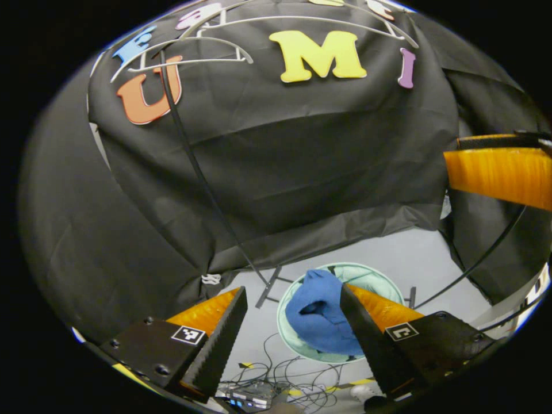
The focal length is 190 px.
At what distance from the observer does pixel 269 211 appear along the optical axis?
84.2 centimetres

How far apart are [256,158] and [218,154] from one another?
0.149 meters

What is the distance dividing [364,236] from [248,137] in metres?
0.935

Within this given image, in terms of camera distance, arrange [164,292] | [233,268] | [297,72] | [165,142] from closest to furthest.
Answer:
[297,72]
[165,142]
[164,292]
[233,268]

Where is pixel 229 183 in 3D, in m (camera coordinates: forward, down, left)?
(0.720, -0.109, 0.190)

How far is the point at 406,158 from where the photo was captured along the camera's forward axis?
70.8 centimetres

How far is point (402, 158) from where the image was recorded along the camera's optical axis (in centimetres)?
71.2

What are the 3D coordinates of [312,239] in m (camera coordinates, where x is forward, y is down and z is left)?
(1.016, 0.211, -0.206)

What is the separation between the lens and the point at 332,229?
3.280ft

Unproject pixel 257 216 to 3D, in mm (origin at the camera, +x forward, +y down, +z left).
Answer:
(846, 49, 85)

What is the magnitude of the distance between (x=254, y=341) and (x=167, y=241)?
766 mm

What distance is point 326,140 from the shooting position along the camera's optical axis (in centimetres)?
65.1

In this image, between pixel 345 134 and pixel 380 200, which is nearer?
pixel 345 134

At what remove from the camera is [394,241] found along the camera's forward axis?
972mm

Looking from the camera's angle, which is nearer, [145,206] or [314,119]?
[314,119]

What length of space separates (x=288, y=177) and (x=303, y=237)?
42.4 centimetres

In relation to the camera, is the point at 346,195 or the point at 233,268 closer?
the point at 346,195

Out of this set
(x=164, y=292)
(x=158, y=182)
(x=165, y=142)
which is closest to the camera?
(x=165, y=142)

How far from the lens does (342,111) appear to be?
1.888 feet

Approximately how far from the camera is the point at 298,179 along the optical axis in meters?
0.755

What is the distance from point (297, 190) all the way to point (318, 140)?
25.9 centimetres

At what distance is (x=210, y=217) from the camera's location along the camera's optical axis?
845 millimetres

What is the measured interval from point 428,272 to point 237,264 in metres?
1.161
